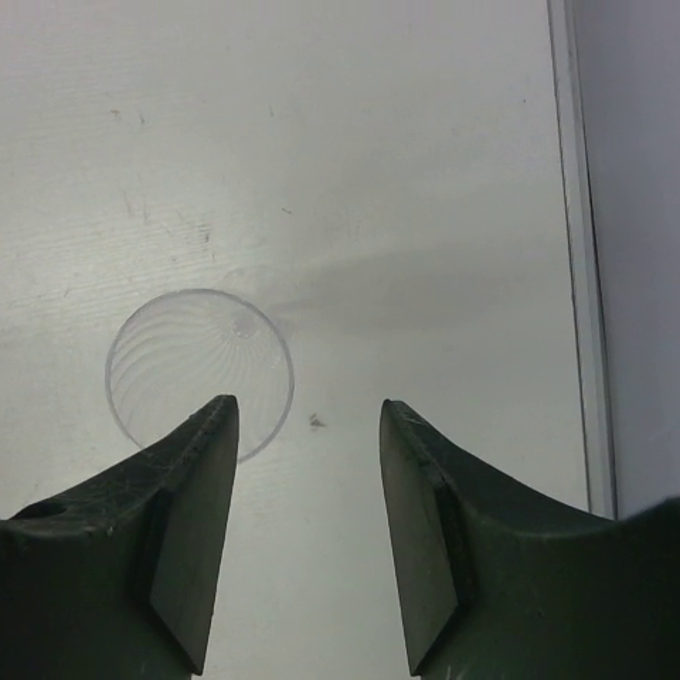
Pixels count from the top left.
Robot, is the ribbed bowl at (x=194, y=346) under 10 cm from your finger tips? (Y/N)
Answer:
N
